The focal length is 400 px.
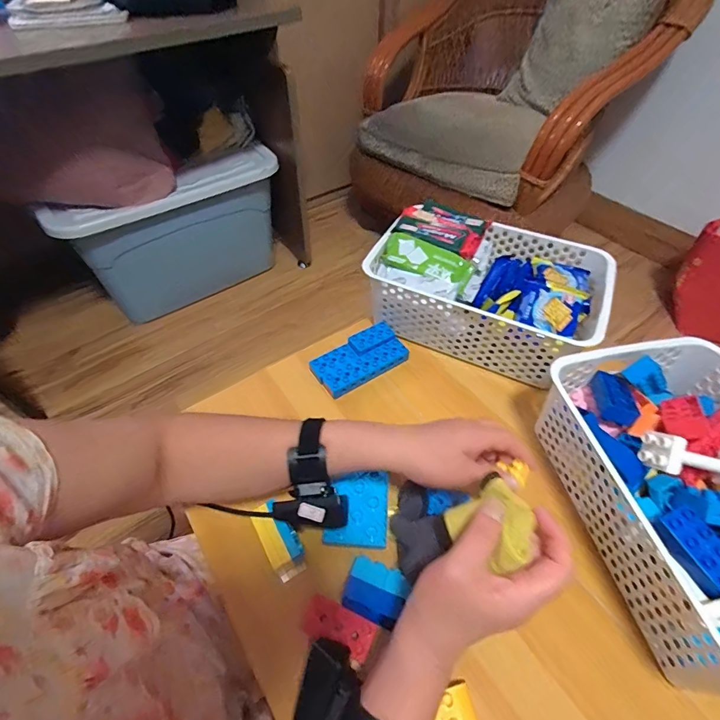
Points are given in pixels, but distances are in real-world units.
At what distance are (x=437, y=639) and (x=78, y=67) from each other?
0.995 meters

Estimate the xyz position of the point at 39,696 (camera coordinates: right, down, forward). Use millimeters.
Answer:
(-160, 168, 200)

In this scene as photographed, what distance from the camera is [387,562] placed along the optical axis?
1.356 ft

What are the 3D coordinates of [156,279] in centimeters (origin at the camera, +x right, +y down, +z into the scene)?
(-60.8, -23.9, 119.9)

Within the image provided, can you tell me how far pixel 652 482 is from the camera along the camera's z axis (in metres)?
0.376

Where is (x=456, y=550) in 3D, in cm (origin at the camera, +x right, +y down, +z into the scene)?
(7.0, 13.8, 29.1)

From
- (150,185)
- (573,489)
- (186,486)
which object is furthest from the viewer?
(150,185)

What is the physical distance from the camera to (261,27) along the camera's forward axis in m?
0.920

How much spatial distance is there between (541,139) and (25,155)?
1228 millimetres

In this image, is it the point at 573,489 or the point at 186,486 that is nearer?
the point at 186,486

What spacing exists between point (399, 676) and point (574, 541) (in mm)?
248

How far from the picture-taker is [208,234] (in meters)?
1.183

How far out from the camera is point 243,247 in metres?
1.299

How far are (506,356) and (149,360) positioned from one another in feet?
3.405

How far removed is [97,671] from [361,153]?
1.575m

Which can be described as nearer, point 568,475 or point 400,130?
point 568,475

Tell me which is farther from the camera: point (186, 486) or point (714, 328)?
point (714, 328)

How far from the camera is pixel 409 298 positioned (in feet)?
1.756

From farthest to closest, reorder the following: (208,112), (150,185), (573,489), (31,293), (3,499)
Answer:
(31,293) → (208,112) → (150,185) → (573,489) → (3,499)

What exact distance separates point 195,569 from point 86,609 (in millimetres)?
214

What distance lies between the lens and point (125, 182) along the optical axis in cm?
96.7

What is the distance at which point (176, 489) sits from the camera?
0.357 meters

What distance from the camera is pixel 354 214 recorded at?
1637mm
